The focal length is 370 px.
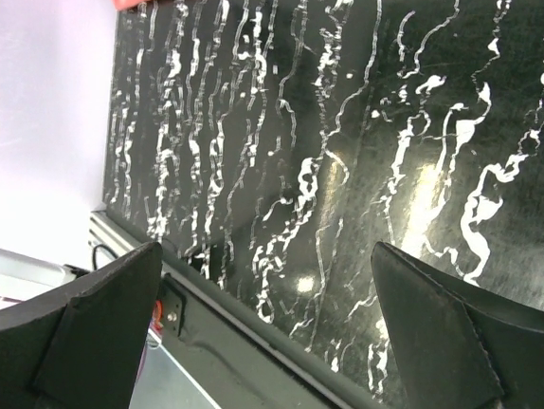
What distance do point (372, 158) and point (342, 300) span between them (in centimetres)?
14.3

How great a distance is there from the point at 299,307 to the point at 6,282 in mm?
378

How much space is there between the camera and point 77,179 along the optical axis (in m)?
0.789

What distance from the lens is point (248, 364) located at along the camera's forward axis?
18.61 inches

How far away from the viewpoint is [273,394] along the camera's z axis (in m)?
0.437

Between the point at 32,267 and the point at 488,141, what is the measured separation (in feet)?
1.800

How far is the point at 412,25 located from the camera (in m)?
0.310

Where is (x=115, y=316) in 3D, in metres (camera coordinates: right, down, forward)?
(-0.045, 0.032, 0.105)

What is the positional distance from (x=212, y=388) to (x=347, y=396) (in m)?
0.227

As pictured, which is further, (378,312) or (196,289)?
(196,289)

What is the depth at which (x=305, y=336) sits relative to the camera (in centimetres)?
40.6

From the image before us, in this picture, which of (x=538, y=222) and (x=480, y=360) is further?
(x=538, y=222)

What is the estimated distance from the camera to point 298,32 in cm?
39.7

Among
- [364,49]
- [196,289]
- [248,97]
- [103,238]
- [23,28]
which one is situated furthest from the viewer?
[103,238]

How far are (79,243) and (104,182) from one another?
171 millimetres

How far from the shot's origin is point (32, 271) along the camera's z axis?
0.496m

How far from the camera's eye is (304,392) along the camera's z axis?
16.03 inches

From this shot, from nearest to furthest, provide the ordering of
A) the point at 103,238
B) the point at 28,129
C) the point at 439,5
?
the point at 439,5
the point at 28,129
the point at 103,238

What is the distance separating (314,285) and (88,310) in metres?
0.325

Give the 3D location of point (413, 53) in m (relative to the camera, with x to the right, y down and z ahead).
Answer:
(0.120, -0.127, 0.310)

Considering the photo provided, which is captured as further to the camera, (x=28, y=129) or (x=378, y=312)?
(x=28, y=129)

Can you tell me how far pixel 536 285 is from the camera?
0.257 m

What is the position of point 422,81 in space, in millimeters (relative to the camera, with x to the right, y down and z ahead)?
(125, -102, 306)
